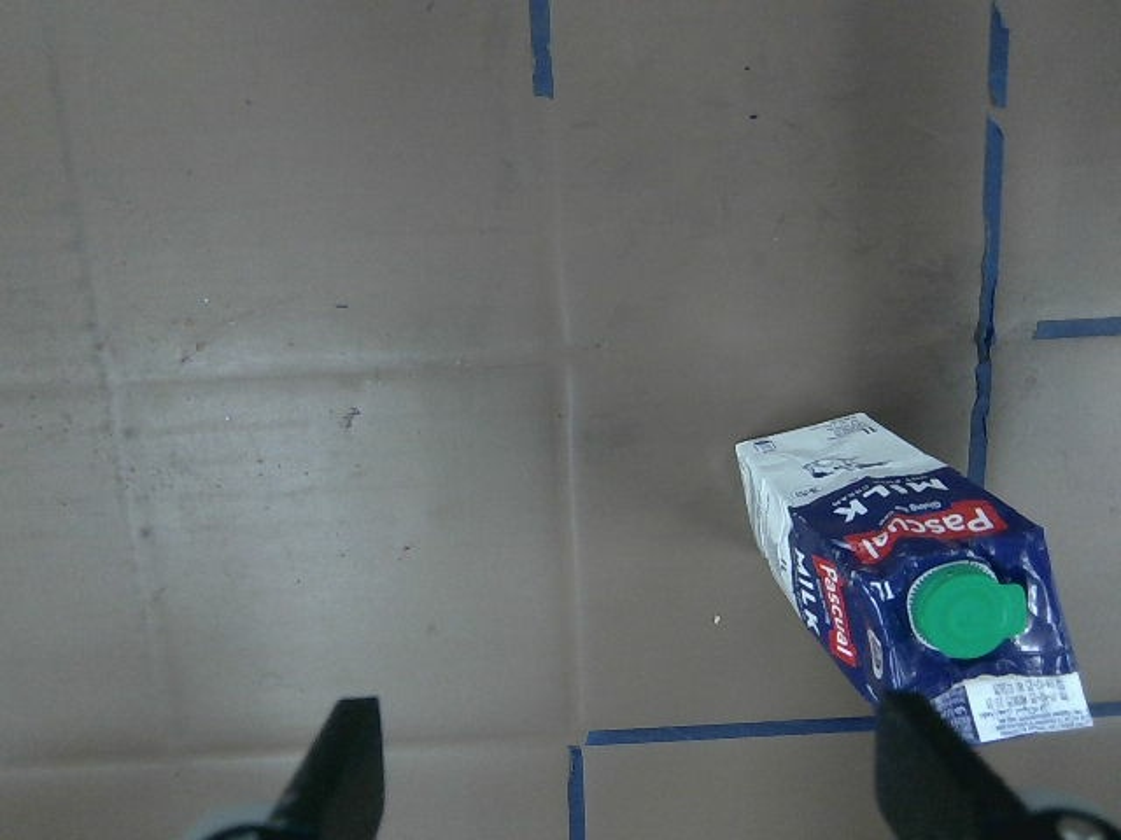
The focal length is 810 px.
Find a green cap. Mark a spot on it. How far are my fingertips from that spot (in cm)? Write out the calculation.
Where the fingertips would meet: pixel (623, 713), depth ≈ 16.0 cm
Green cap: pixel (964, 613), depth ≈ 27.7 cm
Forward = object depth - fingertip depth = 27.7 - 16.0 = 11.7 cm
Right of the fingertips ≈ 12.4 cm
Down from the fingertips ≈ 0.8 cm
Straight-line distance = √(forward² + right² + down²) = √(11.7² + 12.4² + 0.8²) = 17.1 cm
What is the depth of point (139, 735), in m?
0.496
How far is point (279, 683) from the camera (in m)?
0.490
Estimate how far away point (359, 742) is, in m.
0.131
